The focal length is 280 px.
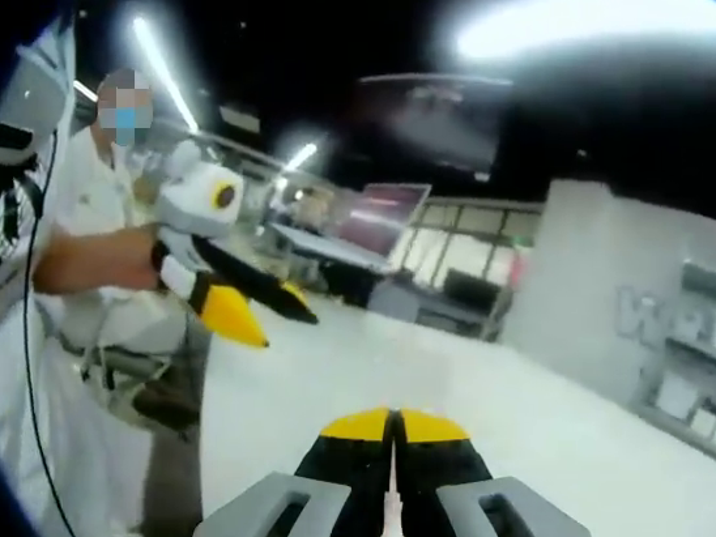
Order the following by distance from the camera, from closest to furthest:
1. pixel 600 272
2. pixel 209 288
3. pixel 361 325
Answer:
pixel 209 288
pixel 361 325
pixel 600 272

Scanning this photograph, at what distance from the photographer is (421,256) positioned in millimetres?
4716

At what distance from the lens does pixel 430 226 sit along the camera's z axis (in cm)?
475.8

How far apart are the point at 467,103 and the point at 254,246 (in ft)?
13.93

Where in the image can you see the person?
[94, 258]

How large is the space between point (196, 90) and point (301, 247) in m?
4.40

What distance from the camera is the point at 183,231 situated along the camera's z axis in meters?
0.20

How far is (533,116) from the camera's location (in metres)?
2.01

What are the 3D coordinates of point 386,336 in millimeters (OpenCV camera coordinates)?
(60, 147, 584)

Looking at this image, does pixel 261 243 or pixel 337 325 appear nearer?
pixel 337 325

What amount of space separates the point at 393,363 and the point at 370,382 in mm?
108

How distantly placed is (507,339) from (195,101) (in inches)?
214.68

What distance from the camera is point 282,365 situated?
28.6cm

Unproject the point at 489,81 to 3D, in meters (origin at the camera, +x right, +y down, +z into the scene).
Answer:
(0.356, -0.546, 0.593)

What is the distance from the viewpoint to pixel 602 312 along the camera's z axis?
1828 mm

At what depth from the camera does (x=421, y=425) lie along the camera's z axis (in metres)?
0.09

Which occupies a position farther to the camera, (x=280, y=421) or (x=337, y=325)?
(x=337, y=325)

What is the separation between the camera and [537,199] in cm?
316.9
